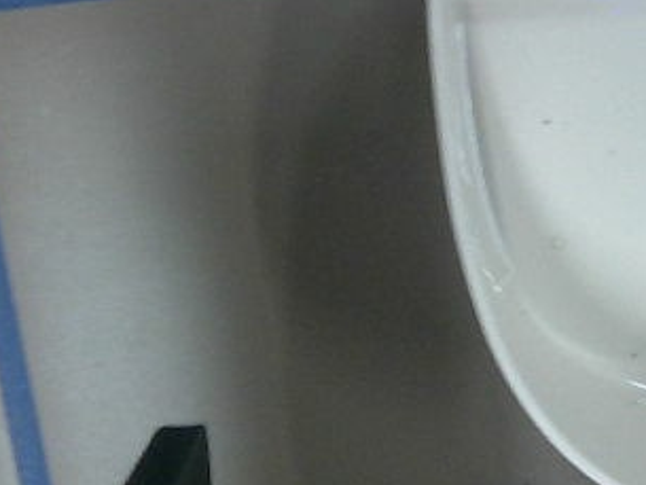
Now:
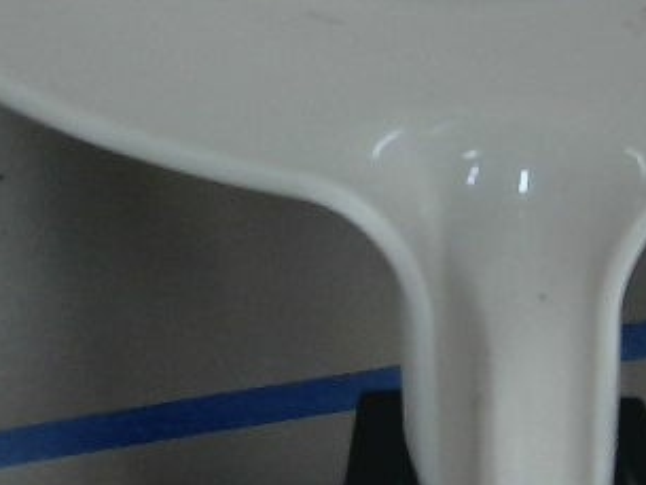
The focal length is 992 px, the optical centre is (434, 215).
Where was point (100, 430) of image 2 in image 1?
out of view
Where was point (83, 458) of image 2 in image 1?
out of view
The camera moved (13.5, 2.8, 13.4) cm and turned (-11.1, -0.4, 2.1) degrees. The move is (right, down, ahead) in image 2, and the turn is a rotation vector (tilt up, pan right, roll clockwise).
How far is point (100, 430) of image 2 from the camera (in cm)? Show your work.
Same point in image 1: out of view, so can't triangulate
Depth by eye: about 22.7 cm
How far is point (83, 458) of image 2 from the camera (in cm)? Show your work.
Same point in image 1: out of view, so can't triangulate
Depth by eye: about 22.9 cm
